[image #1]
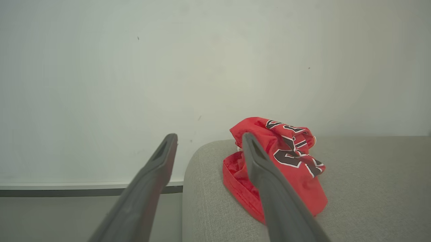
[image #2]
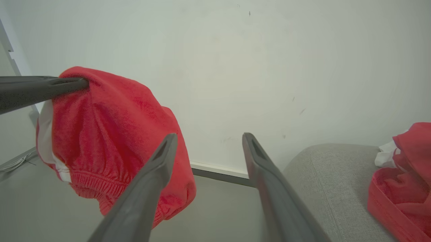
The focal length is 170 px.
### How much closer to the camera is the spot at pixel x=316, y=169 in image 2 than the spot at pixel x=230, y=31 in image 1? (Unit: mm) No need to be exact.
160 millimeters.

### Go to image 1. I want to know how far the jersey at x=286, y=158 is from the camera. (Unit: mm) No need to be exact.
259 millimeters.

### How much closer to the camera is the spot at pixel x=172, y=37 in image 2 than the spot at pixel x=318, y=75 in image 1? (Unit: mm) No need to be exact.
102 millimeters.

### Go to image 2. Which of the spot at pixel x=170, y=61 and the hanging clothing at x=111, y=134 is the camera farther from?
The spot at pixel x=170, y=61.

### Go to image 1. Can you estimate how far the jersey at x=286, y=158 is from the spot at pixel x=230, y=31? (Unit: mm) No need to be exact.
409 millimeters.

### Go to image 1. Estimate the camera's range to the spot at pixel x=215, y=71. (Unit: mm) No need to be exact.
517 millimeters.

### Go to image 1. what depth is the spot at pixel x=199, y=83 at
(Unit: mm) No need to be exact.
524 millimeters.

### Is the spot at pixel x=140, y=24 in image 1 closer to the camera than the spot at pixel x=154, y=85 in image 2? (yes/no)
Yes.

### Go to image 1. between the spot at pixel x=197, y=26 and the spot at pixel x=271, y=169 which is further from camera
The spot at pixel x=197, y=26.

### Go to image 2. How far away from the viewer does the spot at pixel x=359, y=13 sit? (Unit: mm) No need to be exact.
338 millimeters.

